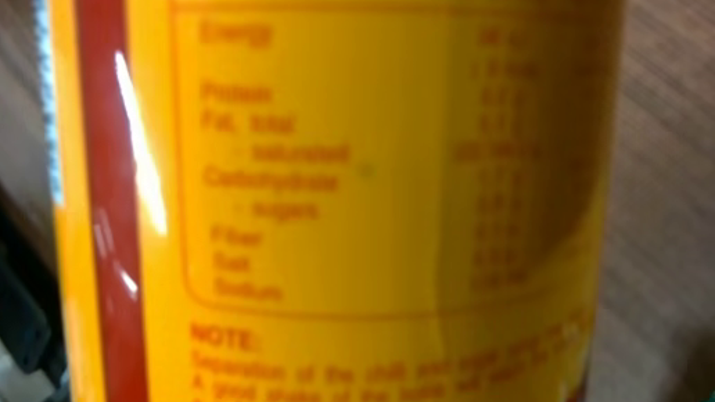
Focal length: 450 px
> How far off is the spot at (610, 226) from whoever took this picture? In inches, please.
7.5 inches.
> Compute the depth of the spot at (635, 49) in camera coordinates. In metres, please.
0.177 metres.
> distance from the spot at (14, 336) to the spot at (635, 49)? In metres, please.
0.426 metres.
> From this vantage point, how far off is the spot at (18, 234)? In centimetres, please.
35.2 centimetres.
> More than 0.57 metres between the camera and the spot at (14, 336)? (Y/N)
N.
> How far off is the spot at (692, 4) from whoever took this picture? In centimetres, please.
16.9 centimetres.
